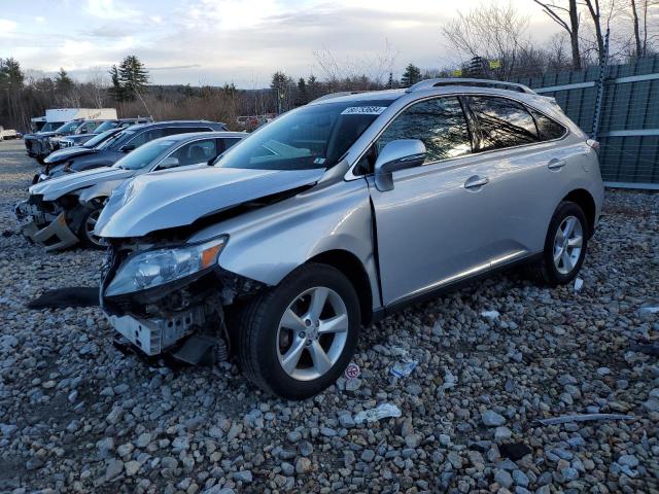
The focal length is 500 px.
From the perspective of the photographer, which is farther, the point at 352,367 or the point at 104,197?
the point at 104,197

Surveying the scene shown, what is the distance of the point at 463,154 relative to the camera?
370 cm

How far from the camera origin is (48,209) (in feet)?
22.3

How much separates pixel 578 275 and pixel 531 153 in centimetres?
150

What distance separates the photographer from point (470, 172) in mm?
3641

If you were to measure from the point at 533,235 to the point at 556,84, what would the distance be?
298 inches

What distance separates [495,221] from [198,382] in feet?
8.00

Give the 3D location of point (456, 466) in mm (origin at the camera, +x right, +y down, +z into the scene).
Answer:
(622, 1075, 2463)

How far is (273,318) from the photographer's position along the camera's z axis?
8.75ft

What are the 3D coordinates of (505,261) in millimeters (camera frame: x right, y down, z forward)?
(1408, 120, 4039)

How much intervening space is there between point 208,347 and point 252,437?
22.1 inches

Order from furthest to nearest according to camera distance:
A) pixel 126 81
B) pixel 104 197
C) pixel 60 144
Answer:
pixel 126 81
pixel 60 144
pixel 104 197

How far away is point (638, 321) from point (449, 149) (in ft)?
6.60

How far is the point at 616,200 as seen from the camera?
347 inches

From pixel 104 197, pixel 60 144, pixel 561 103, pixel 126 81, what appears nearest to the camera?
pixel 104 197

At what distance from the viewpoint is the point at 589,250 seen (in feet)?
18.9

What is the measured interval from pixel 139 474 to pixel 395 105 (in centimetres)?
270

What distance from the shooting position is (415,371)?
10.9 feet

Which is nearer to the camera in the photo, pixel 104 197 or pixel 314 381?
pixel 314 381

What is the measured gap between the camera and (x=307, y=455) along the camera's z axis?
260cm

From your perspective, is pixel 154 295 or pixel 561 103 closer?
pixel 154 295

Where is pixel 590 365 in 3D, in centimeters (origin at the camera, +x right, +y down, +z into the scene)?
(172, 78, 331)

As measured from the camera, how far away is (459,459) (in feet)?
8.23
